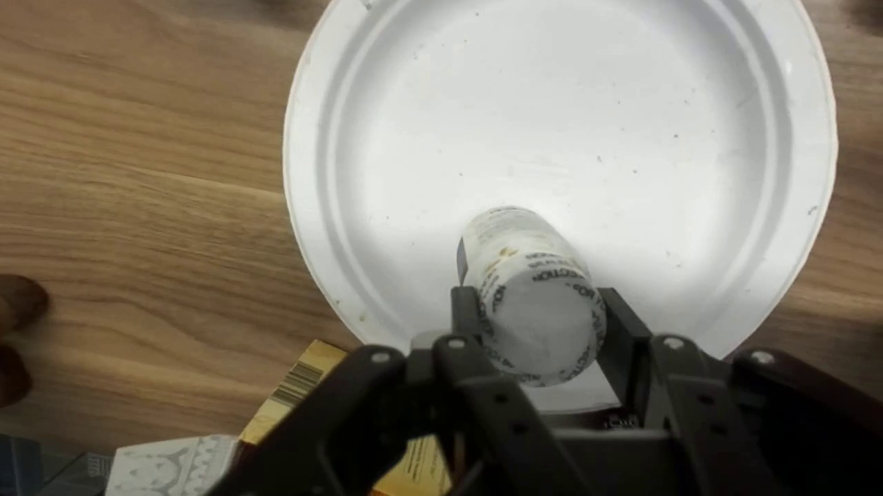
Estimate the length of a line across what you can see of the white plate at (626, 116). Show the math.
True span ≈ 21.7 cm
Edges: (285, 178), (833, 178)
Span in the image = 833 − 285 = 548 px
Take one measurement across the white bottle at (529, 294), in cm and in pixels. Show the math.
True span ≈ 3.3 cm
Edges: (483, 311), (588, 273)
Span in the image = √((588 − 483)² + (311 − 273)²) = 112 px
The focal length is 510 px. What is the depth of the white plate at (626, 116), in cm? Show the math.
Depth = focal length × true span ÷ span in the image = 510 × 21.7 ÷ 548 = 20.2 cm
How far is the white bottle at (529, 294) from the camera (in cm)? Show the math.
Depth = focal length × true span ÷ span in the image = 510 × 3.3 ÷ 112 = 15.0 cm
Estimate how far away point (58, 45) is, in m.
0.233
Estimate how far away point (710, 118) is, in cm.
20.9
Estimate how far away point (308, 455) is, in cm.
8.8
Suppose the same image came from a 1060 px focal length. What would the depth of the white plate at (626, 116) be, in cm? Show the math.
Depth = focal length × true span ÷ span in the image = 1060 × 21.7 ÷ 548 = 42.0 cm
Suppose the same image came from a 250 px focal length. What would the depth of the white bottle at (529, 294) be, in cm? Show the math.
Depth = focal length × true span ÷ span in the image = 250 × 3.3 ÷ 112 = 7.4 cm
